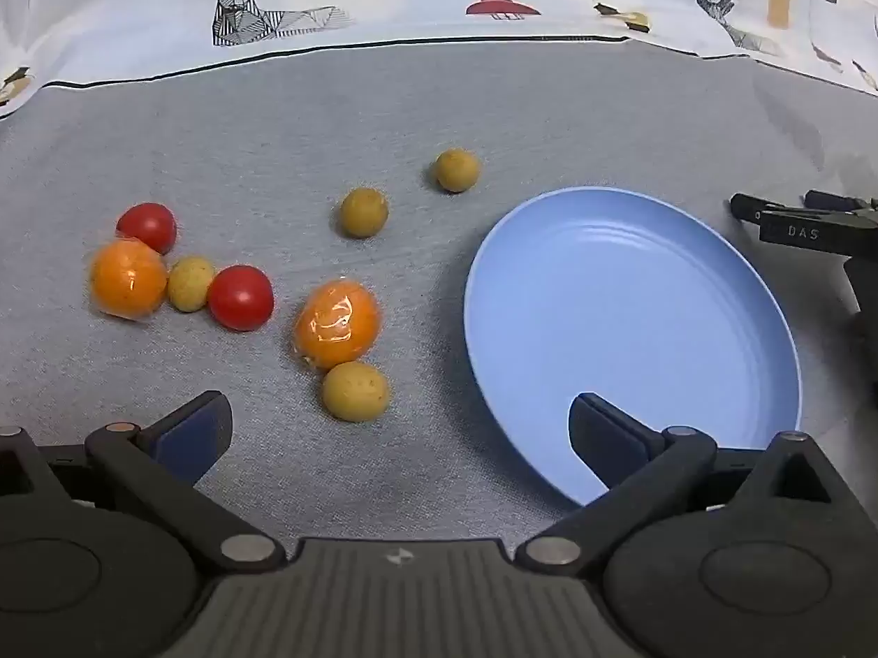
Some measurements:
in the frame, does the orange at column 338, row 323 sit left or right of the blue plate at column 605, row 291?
Left
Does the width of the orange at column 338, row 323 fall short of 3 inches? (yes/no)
Yes
